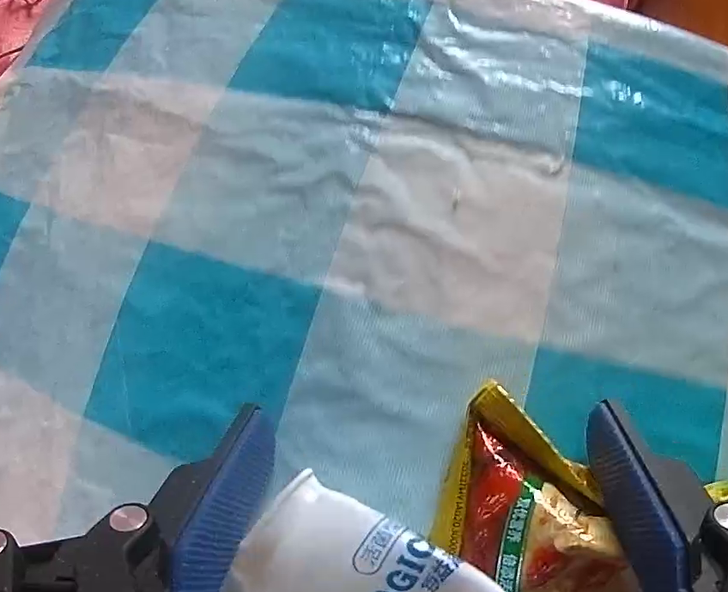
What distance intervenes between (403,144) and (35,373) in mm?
132

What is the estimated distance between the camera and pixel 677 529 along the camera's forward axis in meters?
0.067

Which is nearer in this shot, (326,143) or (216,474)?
(216,474)

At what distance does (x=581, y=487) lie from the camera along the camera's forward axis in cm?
9.7

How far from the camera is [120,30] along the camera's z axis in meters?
0.180

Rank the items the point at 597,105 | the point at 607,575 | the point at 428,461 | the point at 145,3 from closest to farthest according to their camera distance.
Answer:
1. the point at 607,575
2. the point at 428,461
3. the point at 597,105
4. the point at 145,3

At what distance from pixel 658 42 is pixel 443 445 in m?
0.161

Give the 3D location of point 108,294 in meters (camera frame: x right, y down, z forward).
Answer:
(-0.076, 0.000, 0.143)

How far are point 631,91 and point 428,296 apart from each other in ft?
0.328

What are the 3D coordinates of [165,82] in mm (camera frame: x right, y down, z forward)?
(-73, -74, 167)

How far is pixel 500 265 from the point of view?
13.6 centimetres

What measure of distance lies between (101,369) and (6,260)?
6.1cm

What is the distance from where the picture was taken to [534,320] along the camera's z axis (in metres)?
0.130

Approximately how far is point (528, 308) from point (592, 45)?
0.101 metres

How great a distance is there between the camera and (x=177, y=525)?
77 millimetres

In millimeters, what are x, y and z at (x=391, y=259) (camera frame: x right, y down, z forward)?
(7, -10, 139)

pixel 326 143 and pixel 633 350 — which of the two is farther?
pixel 326 143

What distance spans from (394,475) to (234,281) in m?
0.066

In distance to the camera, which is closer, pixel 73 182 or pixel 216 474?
pixel 216 474

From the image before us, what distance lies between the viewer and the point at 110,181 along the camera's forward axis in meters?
0.156

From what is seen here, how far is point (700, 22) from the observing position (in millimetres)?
838

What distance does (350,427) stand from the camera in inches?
4.97

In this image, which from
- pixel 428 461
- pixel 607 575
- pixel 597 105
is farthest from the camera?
pixel 597 105
